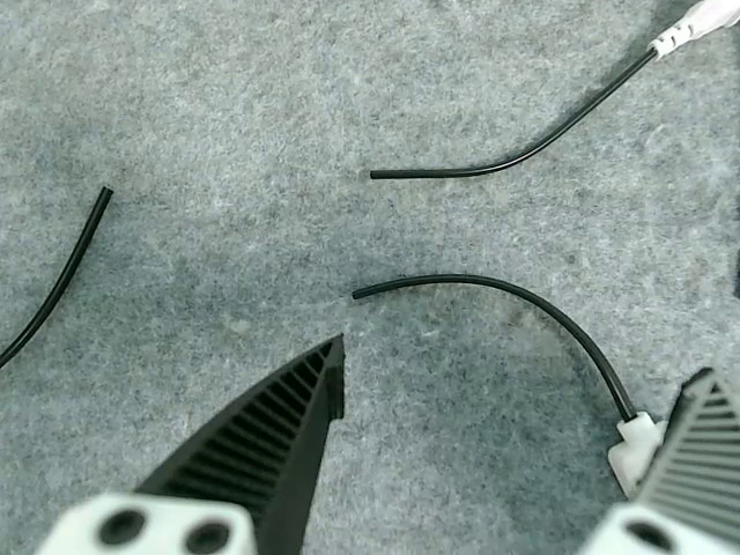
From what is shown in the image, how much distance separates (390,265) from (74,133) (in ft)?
0.499

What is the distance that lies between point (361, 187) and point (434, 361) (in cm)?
7.6

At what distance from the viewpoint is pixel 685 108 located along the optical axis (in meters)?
0.206

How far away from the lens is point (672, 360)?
0.193 metres

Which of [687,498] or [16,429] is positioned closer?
[687,498]

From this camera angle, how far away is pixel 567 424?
0.634 ft

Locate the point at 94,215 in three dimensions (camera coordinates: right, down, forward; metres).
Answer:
(-0.116, -0.026, 0.222)

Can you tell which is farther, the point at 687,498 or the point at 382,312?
the point at 382,312

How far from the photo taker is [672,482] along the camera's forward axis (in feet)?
0.261

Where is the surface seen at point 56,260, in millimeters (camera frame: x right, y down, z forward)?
(-134, -7, 223)

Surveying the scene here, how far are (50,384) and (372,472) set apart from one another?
5.40 inches

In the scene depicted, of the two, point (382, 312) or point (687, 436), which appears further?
point (382, 312)

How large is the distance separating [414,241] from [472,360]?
2.03 inches

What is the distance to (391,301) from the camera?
0.205 m

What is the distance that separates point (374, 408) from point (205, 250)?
95 millimetres

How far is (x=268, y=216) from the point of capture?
0.216m

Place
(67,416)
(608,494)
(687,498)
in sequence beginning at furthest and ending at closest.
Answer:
(67,416), (608,494), (687,498)

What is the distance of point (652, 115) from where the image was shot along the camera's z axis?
20.7 cm

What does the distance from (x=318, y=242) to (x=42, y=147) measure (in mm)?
133

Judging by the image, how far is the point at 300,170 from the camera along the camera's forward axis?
0.218 meters

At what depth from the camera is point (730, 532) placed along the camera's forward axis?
0.070 meters

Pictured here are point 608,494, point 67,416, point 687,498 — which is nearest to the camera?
point 687,498

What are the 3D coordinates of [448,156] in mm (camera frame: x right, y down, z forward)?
(32, -49, 213)
